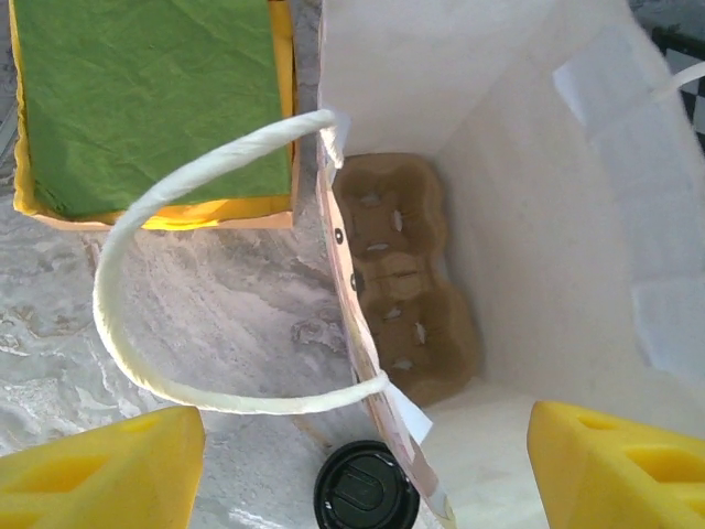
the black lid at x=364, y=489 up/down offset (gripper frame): 27 cm down
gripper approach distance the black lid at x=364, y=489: 19 cm
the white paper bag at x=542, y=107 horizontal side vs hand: Right
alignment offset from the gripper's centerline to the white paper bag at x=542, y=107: 10 cm right and 5 cm up
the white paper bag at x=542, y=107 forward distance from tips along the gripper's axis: 18 cm
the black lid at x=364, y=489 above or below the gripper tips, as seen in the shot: Below
